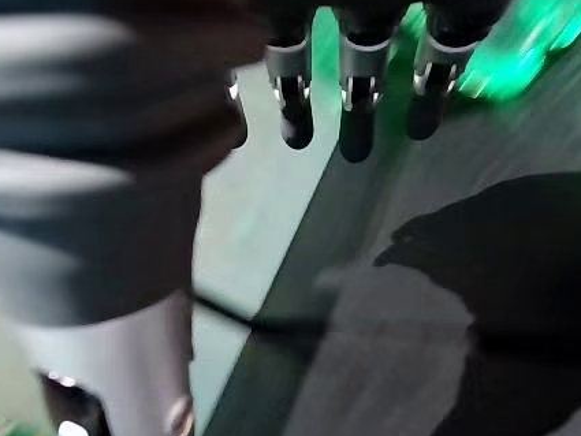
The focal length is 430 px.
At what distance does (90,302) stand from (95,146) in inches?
0.98

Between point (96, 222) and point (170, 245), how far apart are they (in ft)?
0.04

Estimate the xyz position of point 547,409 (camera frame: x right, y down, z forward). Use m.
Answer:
(0.089, 0.066, 0.146)

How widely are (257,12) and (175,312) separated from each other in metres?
0.05

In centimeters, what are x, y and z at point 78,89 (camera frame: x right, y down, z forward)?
(-2.2, -1.3, 4.6)

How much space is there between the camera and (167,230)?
6.3 centimetres

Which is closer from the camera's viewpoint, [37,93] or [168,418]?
[37,93]

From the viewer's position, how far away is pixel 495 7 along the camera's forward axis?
0.292 feet

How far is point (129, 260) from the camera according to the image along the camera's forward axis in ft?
0.20

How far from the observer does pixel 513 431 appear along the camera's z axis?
0.15 m

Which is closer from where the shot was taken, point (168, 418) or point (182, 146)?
point (182, 146)

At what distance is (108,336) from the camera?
0.07 metres

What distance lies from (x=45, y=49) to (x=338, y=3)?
48 millimetres

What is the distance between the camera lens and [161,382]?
76 millimetres

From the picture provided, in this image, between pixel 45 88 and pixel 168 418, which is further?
pixel 168 418

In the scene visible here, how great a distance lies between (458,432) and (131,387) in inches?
5.79

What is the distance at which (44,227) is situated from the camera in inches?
2.12

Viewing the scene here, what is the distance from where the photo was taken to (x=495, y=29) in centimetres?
22.0

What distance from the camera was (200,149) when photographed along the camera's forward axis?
0.06 meters

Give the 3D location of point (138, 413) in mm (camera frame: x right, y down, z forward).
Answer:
(-28, 36, 77)
